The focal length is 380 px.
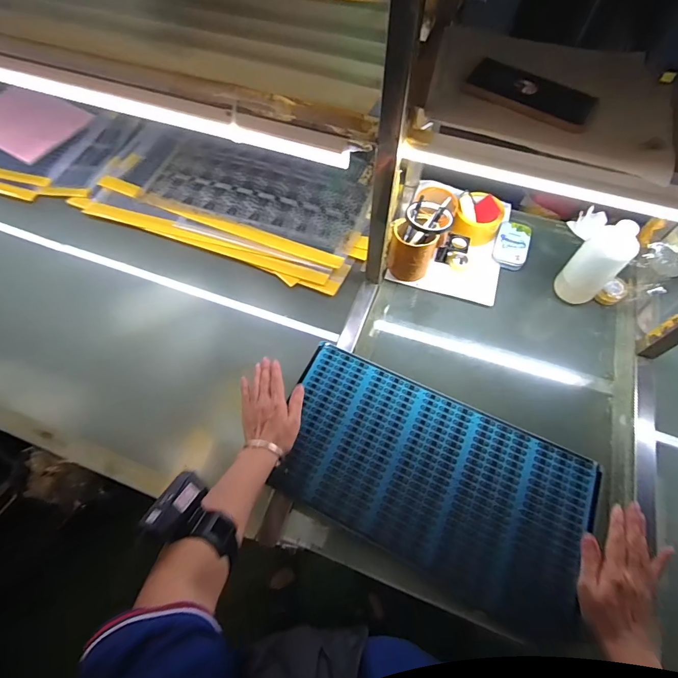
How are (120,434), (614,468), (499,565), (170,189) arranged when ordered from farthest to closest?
(170,189), (120,434), (614,468), (499,565)

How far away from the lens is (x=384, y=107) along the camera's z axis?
1.495ft

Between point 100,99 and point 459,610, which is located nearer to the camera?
point 459,610

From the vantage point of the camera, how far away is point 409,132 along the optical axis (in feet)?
1.741

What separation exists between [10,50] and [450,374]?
88.9 centimetres

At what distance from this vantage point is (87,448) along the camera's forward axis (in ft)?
2.028

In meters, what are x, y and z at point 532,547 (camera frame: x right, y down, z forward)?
(0.275, 0.296, 0.541)

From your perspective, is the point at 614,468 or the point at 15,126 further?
the point at 15,126

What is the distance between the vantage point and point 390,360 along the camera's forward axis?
2.283 feet

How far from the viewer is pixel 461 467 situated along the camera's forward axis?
0.594 meters

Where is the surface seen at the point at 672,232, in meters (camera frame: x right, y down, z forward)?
(0.652, -0.209, 0.744)

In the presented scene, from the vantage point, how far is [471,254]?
787mm

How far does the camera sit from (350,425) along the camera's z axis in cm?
62.4

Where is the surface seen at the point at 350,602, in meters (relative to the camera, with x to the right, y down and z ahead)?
(0.037, 0.816, 1.179)

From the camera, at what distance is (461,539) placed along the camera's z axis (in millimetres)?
549

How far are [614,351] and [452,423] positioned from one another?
0.354 metres

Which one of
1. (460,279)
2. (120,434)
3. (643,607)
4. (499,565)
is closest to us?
(643,607)

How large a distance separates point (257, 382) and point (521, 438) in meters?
0.435

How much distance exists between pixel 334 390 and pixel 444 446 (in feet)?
0.657

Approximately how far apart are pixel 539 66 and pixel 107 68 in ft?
2.091

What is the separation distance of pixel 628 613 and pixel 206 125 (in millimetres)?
828

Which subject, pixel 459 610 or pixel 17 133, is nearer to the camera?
pixel 459 610

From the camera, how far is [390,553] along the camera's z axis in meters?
0.541
